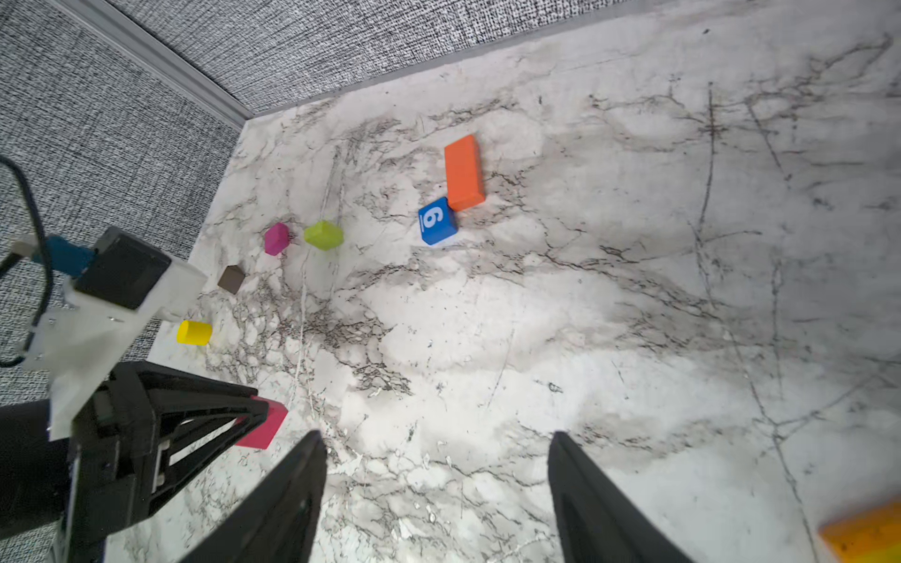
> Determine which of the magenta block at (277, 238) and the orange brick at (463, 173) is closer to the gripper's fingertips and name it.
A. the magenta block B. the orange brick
B.
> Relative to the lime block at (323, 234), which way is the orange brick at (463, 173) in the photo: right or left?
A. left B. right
B.
